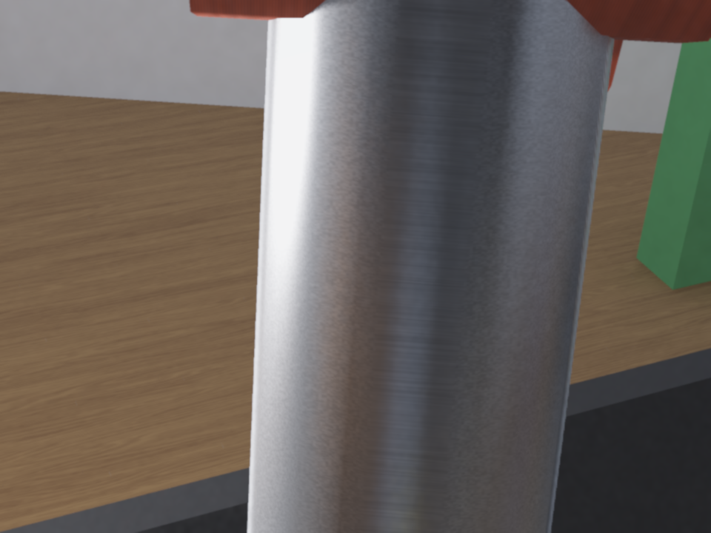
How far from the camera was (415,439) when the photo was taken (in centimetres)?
33.4

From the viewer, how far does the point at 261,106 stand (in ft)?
10.083

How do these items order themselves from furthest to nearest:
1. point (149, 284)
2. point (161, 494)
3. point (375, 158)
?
point (149, 284) → point (161, 494) → point (375, 158)

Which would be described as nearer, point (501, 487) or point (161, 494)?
point (501, 487)

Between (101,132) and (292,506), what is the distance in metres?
2.651

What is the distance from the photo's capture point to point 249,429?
7.058 feet

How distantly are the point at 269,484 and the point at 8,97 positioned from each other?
2.805 metres

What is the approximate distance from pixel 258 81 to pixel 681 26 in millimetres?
2765

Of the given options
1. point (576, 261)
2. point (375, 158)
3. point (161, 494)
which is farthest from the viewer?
point (161, 494)

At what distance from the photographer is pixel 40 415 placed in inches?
84.46

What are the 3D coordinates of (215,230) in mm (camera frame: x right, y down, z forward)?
(-264, -68, 2633)

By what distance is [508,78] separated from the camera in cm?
30.5

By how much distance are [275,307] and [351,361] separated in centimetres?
2.7

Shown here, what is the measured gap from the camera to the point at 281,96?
32.7cm

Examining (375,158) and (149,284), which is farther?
(149,284)

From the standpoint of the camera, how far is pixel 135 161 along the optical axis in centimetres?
283.6

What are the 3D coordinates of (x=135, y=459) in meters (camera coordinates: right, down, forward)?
(-0.328, 0.288, 2.076)

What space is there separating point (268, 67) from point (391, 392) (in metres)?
0.085

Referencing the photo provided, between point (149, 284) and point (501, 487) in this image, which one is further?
point (149, 284)

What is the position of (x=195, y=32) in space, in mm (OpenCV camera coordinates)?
(-343, -502, 2978)

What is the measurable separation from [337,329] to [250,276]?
2187 mm

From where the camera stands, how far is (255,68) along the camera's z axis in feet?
9.920

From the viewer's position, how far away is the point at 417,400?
0.330 m
